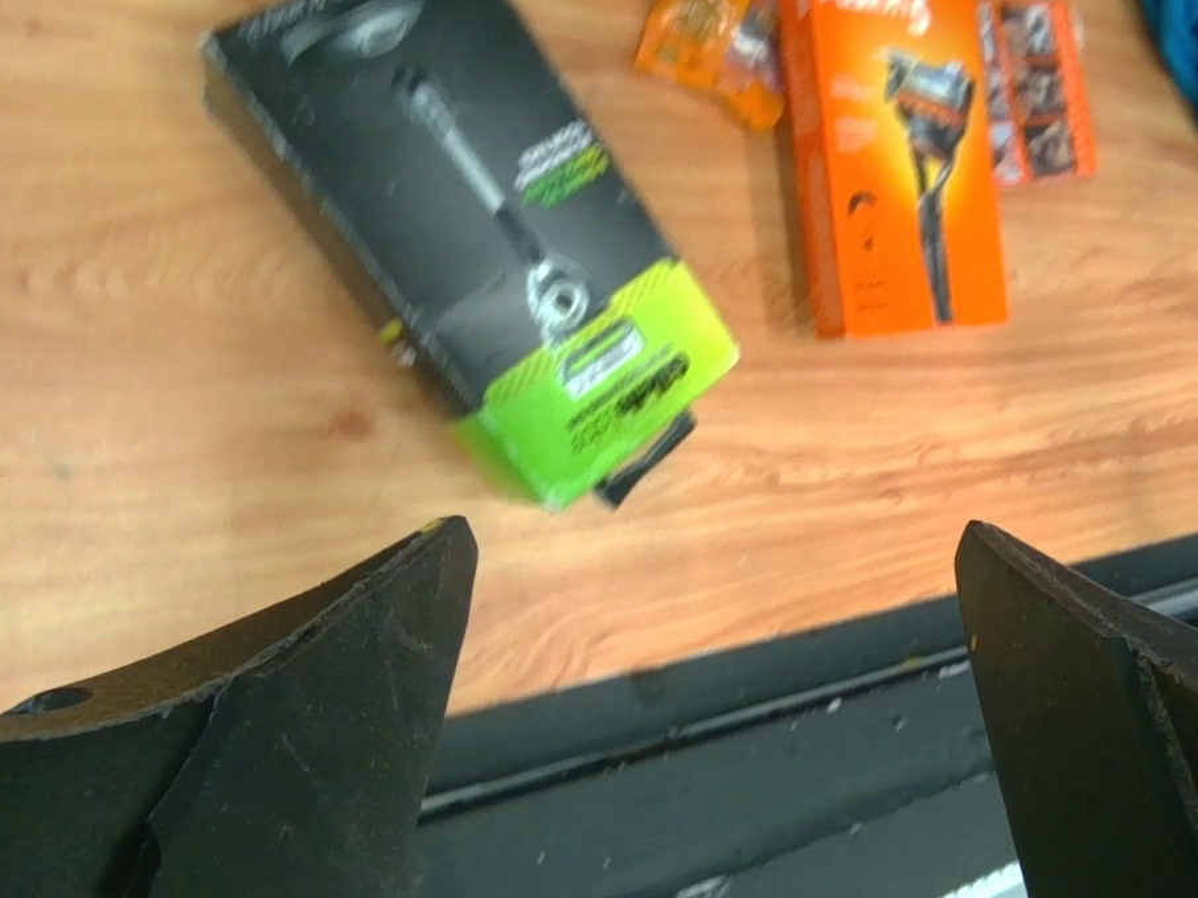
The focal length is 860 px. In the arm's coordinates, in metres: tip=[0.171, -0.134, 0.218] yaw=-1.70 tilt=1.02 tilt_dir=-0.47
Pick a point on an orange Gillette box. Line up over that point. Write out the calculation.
Orange Gillette box: pixel (882, 53)
Going straight down, the gripper lands at: (457, 505)
Offset right in the image ≈ 0.170 m
Offset up in the image ≈ 0.204 m
Image right, in the arm's axes = (cos(yaw), sin(yaw)) = (cos(-1.70), sin(-1.70)) = (-0.129, -0.992)
Image up, in the arm's axes = (-sin(yaw), cos(yaw)) = (0.992, -0.129)
Move = offset right × image right + offset up × image up = 0.170 × (-0.129, -0.992) + 0.204 × (0.992, -0.129) = (0.180, -0.195) m
Target = tip + move = (0.171, -0.134) + (0.180, -0.195) = (0.351, -0.329) m
Length of the move = √(0.180² + (-0.195)²) = 0.265 m
Lined up already (within 0.02 m)? 0.265 ≥ 0.02, so no
